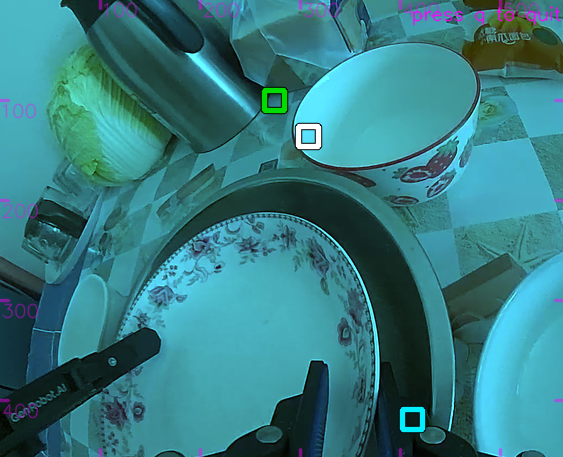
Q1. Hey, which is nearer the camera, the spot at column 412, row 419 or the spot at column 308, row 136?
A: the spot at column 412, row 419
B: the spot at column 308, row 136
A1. A

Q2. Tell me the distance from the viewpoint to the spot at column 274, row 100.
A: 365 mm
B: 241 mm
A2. A

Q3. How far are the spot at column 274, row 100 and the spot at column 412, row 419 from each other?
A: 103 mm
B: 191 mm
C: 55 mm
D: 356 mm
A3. D

